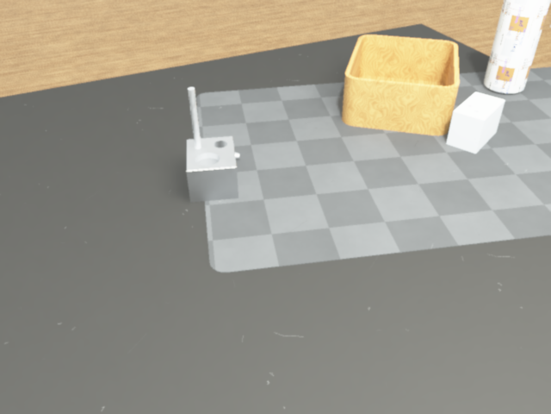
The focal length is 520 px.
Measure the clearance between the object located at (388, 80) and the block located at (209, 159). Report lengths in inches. 6.4 in
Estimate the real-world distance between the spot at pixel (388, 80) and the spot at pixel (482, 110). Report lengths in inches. 7.5 in
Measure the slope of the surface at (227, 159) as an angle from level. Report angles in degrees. 0°
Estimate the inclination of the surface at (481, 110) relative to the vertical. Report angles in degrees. 90°
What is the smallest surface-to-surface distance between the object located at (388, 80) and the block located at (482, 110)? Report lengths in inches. 0.4 in
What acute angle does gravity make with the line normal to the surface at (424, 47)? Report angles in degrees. 90°
